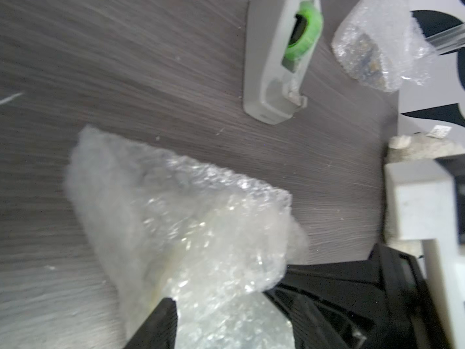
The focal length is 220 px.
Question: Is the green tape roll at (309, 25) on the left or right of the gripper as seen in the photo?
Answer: right

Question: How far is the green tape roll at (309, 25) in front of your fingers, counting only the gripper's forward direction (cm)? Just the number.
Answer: 16.7

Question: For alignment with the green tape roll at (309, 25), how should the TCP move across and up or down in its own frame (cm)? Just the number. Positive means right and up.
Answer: (6.9, 11.9)

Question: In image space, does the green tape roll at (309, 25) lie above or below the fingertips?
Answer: above

